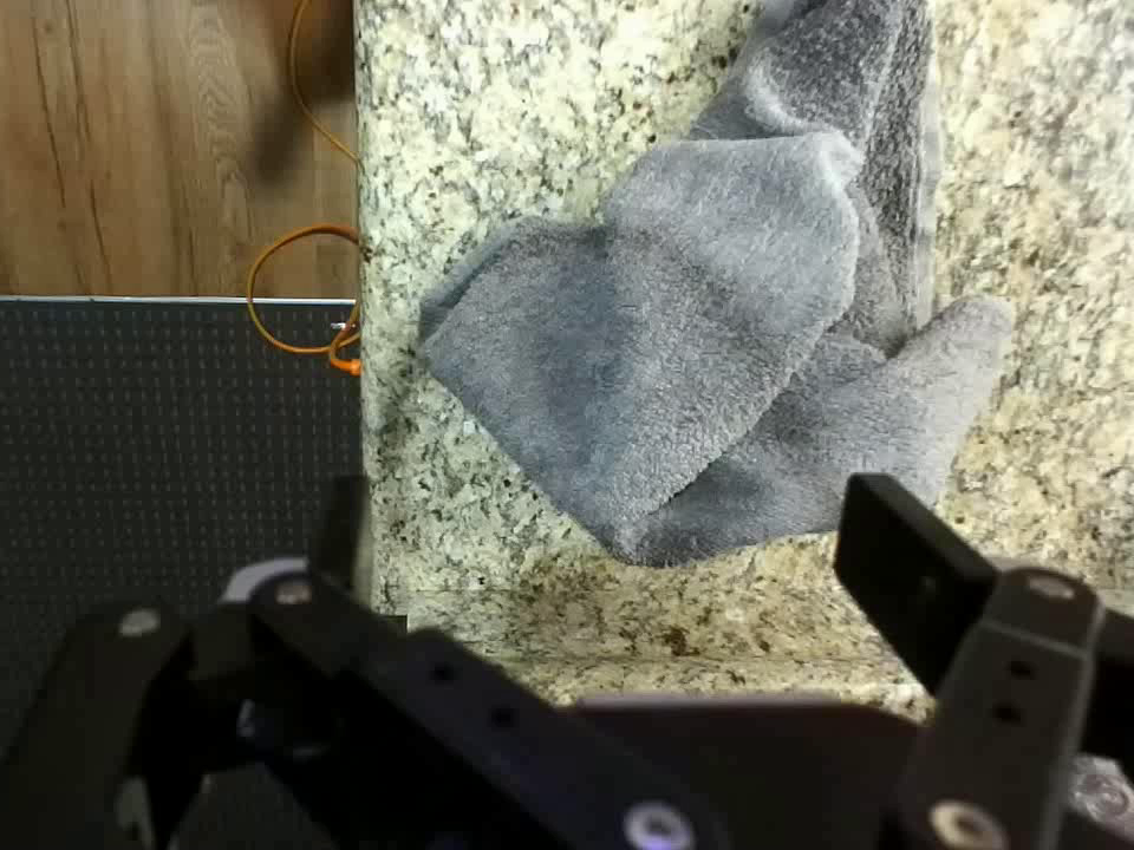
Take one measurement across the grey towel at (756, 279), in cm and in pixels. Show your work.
True size: about 20.7 cm
Endpoints: (649, 152), (937, 492)
Size in the image = sqrt((937 - 649)^2 + (492 - 152)^2) = 446 px
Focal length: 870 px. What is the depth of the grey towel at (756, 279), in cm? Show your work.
Distance from the camera = focal length * true size / size in the image = 870 * 20.7 / 446 = 40.4 cm
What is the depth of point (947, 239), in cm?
51.7
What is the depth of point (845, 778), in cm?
8.6
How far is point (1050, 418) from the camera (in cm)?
56.1
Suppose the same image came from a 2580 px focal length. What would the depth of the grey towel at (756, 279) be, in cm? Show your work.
Distance from the camera = focal length * true size / size in the image = 2580 * 20.7 / 446 = 119.7 cm
